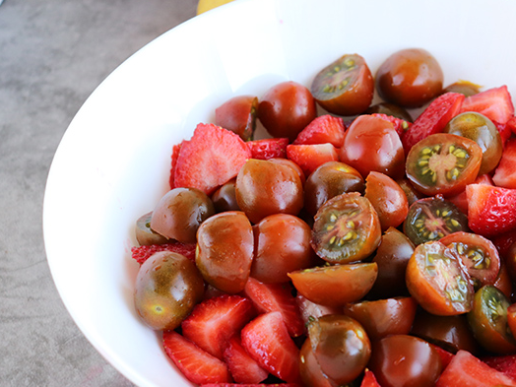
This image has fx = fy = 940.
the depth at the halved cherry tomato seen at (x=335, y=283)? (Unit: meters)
approx. 0.370 m

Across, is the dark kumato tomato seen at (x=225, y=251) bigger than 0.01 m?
yes

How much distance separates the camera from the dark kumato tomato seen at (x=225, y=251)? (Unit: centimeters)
approx. 38.0 cm

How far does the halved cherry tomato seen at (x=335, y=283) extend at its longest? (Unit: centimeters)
approx. 3.2 cm

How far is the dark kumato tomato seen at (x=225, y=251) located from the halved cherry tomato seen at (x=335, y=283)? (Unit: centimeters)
approx. 4.7 cm

